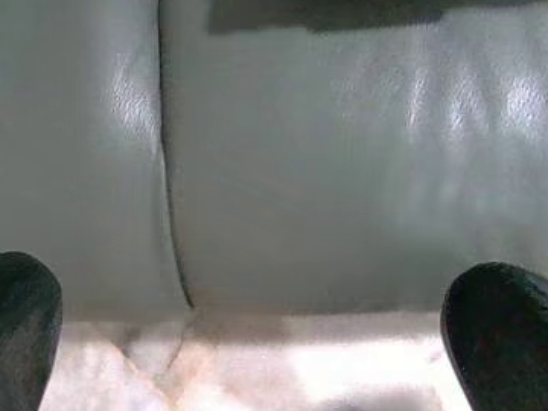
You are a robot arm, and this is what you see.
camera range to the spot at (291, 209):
28 cm
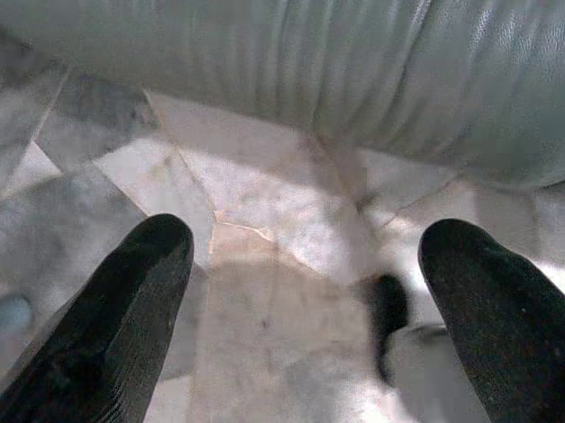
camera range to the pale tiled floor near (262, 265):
70 cm
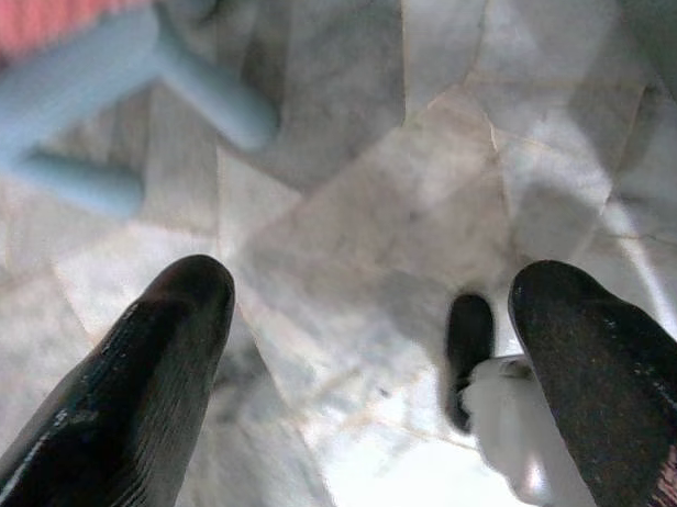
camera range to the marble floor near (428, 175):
68 cm
